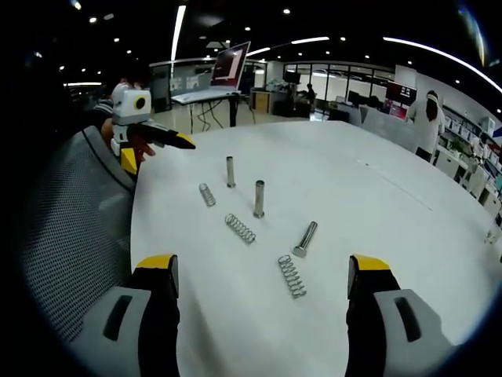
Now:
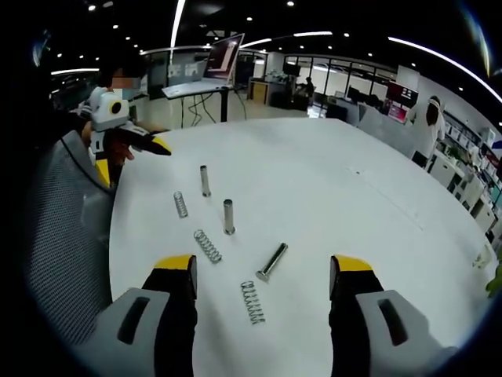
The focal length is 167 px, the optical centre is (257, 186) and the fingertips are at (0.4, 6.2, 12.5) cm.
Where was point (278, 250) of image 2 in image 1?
[310, 227]
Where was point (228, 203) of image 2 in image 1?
[261, 184]
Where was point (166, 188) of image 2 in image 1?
[189, 182]
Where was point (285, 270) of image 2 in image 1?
[317, 248]
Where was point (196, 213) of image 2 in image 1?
[222, 202]
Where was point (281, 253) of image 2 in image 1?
[312, 230]
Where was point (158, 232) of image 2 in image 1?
[185, 221]
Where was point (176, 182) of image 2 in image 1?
[198, 177]
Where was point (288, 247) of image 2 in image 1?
[317, 225]
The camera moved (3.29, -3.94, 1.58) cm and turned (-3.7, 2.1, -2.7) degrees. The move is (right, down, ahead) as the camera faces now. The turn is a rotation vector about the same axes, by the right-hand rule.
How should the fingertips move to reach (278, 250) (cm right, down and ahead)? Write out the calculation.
In image 1: (310, 227)
Lens distortion: small
Corrected for the turn = (310, 227) rotated by (3.7, -2.1, 2.7) degrees = (301, 218)
Disparity in y = 218 - 250 = -32 px
Pixels from centre = 218 - 186 = 32 px
Depth = (focal length * move down - pixels from centre * move ahead) / disparity = (167 * (-3.94) - 32 * 1.58) / (-32) = (-657.98 - 50.56) / (-32) = -708.54 / (-32) = 22.1 cm
Right of the camera ≈ 3.0 cm
Down from the camera ≈ 9.0 cm
From the fingertips = (right, down, depth) - fingertips = (3.0, 9.0, 22.1) - (0.4, 6.2, 12.5) = (2.6, 2.8, 9.6) cm
Would closing now pinch that exact spot? no
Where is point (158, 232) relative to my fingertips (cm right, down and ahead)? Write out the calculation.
In image 1: (185, 221)
Lens distortion: too large to triangulate
Depth ≈ 21.7 cm
Right of the camera ≈ -15.4 cm
Down from the camera ≈ 7.2 cm
From the fingertips = (right, down, depth) - fingertips = (-15.4, 7.2, 21.7) - (0.4, 6.2, 12.5) = (-15.8, 1.0, 9.2) cm
Would closing now pinch that exact spot? no
